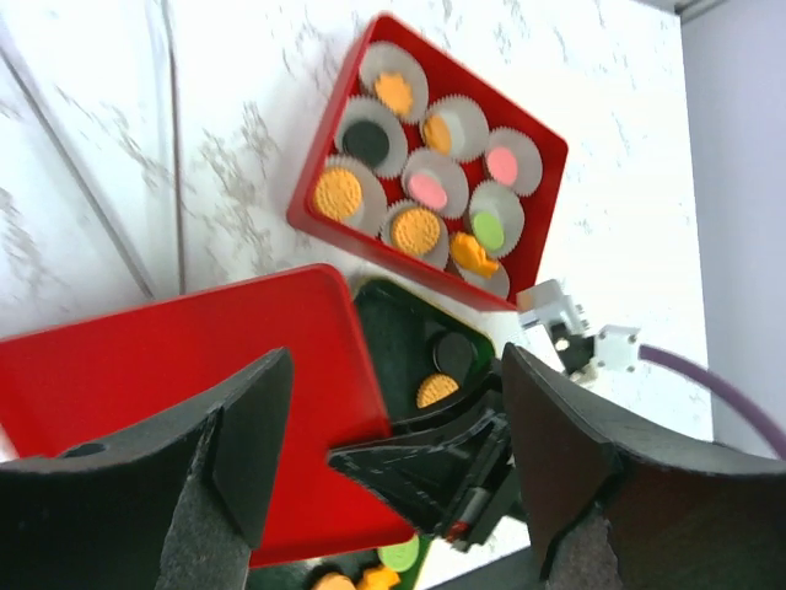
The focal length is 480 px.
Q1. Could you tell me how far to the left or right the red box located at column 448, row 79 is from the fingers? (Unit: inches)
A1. Close to 2.0 in to the right.

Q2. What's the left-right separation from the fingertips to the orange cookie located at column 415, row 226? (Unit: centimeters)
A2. 1.7 cm to the right, approximately.

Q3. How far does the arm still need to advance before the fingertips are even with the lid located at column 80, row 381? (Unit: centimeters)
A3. Roughly 6.3 cm.

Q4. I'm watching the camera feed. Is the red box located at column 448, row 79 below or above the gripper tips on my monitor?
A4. The red box located at column 448, row 79 appears above the gripper tips in the 2D image.

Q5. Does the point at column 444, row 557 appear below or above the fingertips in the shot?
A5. In the shot, the point at column 444, row 557 is below the fingertips.

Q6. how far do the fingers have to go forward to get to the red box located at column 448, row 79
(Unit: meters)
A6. The red box located at column 448, row 79 is 0.387 m ahead.

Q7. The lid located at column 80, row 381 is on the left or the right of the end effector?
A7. That's left.

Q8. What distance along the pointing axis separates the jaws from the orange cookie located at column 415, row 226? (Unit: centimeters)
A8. Close to 26.9 cm.

